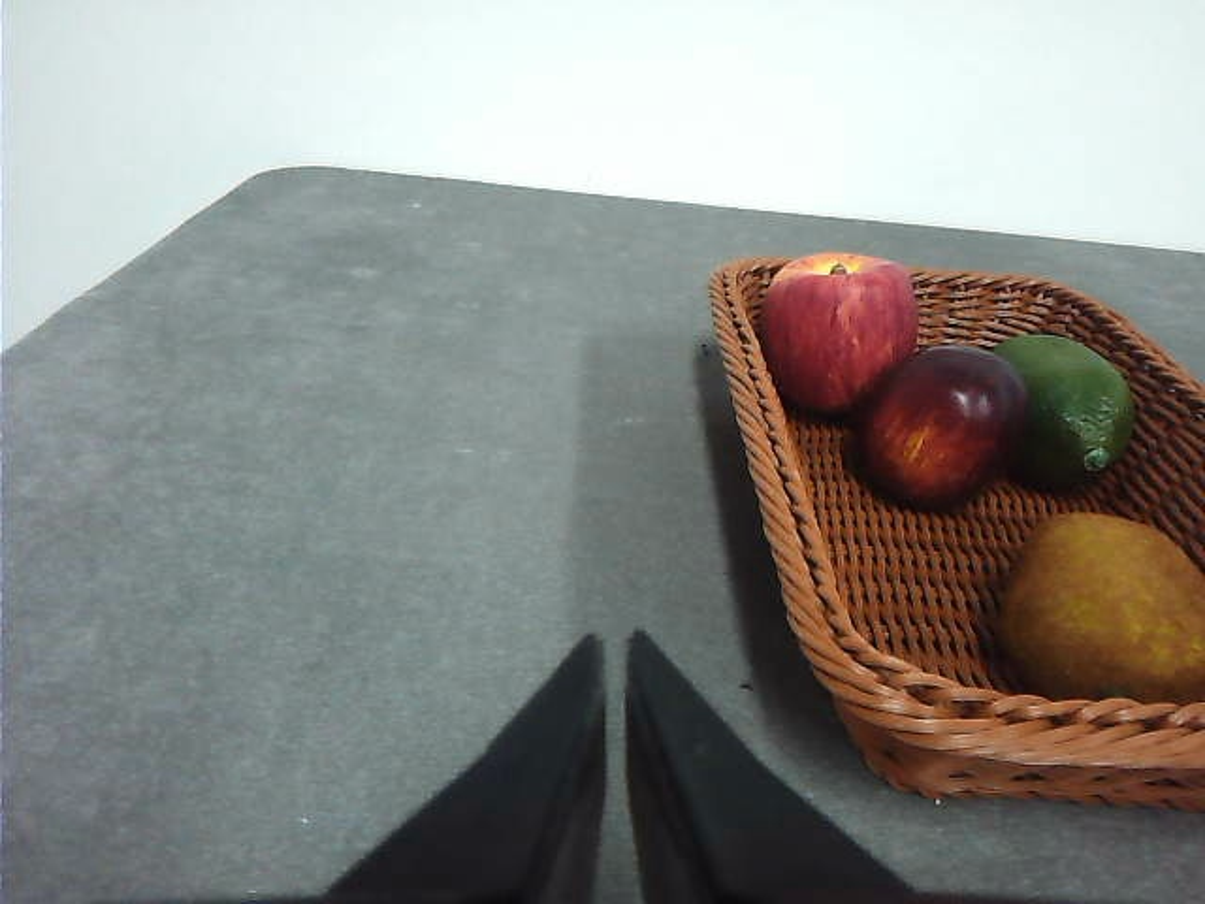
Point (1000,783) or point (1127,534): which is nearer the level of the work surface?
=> Point (1000,783)
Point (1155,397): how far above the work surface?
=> Roughly 0.051 m
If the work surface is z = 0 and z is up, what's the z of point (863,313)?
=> Roughly 0.068 m
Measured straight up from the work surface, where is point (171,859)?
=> Roughly 0.000 m
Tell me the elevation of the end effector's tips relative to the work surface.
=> Roughly 0.113 m
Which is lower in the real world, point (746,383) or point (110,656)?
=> Point (110,656)
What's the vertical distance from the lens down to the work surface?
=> Roughly 0.204 m
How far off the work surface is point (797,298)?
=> Roughly 0.066 m
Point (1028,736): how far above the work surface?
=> Roughly 0.057 m
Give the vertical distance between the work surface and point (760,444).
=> Roughly 0.059 m
